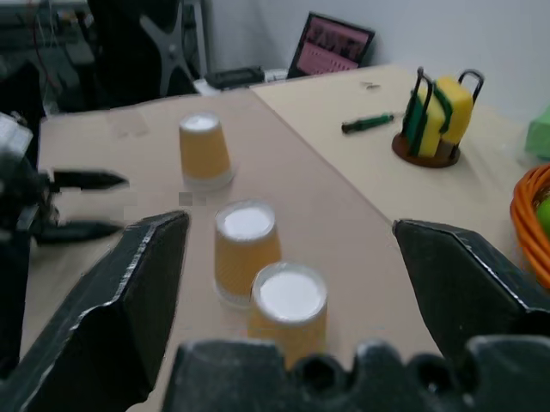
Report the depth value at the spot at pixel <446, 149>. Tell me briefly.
The camera is 19.6 inches from the spot at pixel <446, 149>.
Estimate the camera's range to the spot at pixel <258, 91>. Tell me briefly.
Approximately 29.4 inches.
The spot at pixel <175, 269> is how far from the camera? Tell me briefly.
3.4 inches or so.
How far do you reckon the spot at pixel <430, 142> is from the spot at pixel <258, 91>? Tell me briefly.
About 15.7 inches apart.
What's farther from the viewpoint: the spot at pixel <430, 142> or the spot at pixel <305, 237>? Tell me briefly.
That's the spot at pixel <430, 142>.
